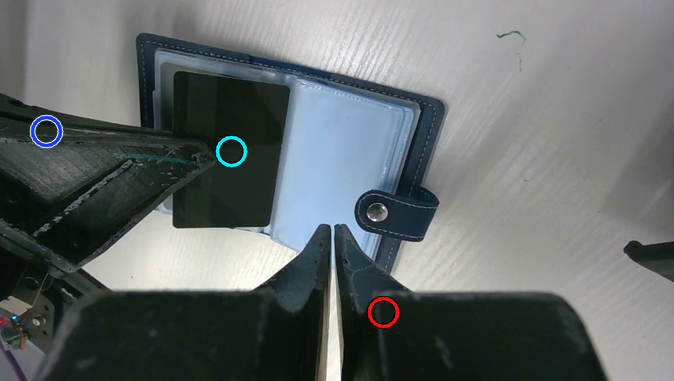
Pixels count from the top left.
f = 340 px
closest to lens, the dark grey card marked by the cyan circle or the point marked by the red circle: point marked by the red circle
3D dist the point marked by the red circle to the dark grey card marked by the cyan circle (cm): 16.3
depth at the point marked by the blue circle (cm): 13.7
